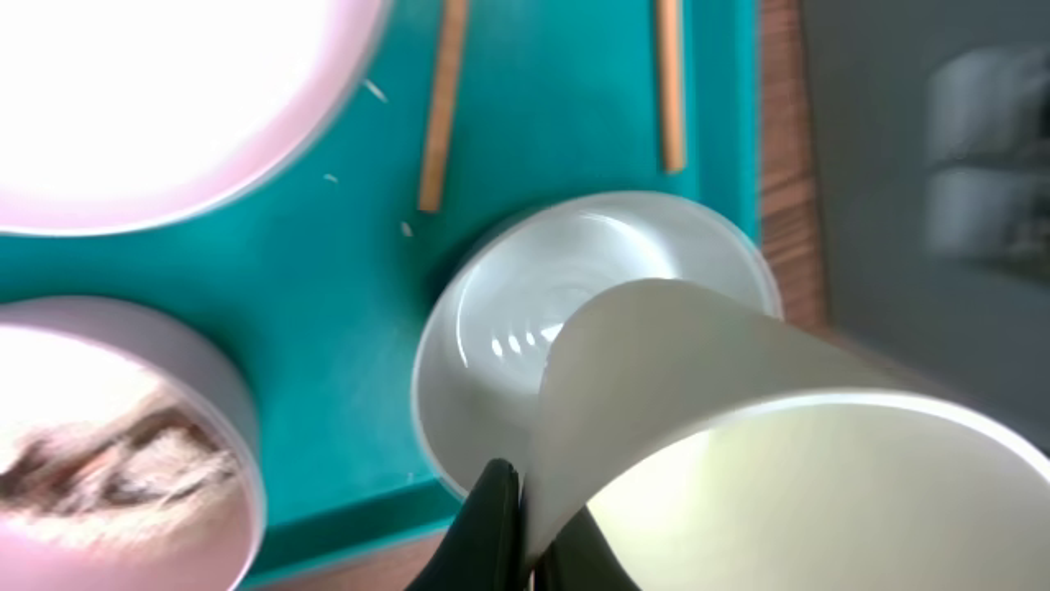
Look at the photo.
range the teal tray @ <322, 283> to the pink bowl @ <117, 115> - 0.073 m
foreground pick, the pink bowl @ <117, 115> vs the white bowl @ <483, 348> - the pink bowl
